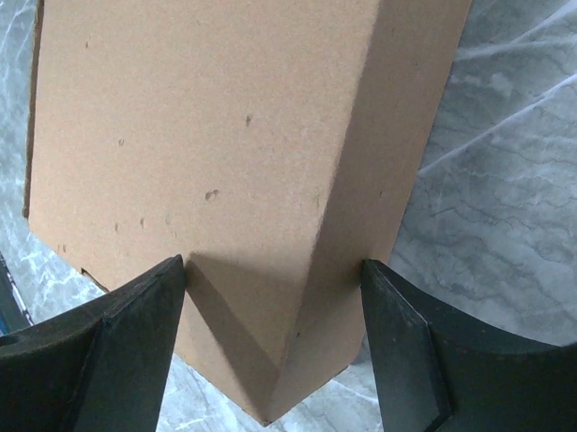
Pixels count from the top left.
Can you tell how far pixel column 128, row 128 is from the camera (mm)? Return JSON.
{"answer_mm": 166}
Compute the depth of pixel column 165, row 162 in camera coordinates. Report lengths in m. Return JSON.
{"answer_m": 0.153}
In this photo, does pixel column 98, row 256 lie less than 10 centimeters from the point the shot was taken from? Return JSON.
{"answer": false}
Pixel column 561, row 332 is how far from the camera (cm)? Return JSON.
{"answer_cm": 13.4}
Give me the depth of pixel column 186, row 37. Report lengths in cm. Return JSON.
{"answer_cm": 14.3}
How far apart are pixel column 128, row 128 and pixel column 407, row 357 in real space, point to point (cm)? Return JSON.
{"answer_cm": 13.7}
